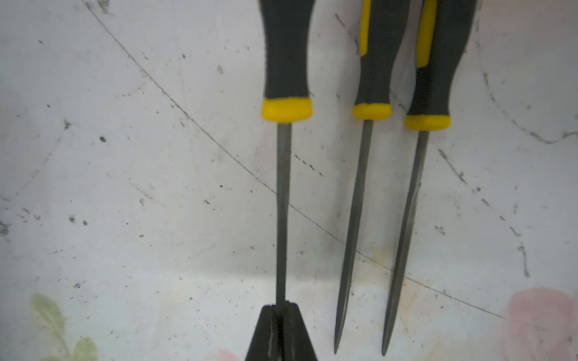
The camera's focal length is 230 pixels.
(1) Given 0.07 metres, is the pink floral table mat near (110,197) nearer the camera than that? Yes or no?
Solution: No
(2) Given 0.26 metres, is the point at (187,197) nearer the camera than that? Yes or no?
Solution: Yes
(3) Given 0.05 metres, is the point at (124,19) nearer the camera than that? Yes or no?
Solution: No
(4) Given 0.04 metres, is the point at (67,22) nearer the camera than that? Yes or no?
Solution: No
(5) Given 0.06 metres, is the point at (191,274) nearer the camera than that? Yes or no?
Solution: No
(6) Given 0.06 metres, is the point at (193,195) nearer the camera than that? Yes or no?
Solution: No
(7) Between the point at (122,155) and the pink floral table mat near (110,197), what's the distance?
Solution: About 0.021 metres
(8) please estimate depth for the point at (122,155)
Solution: About 0.106 metres
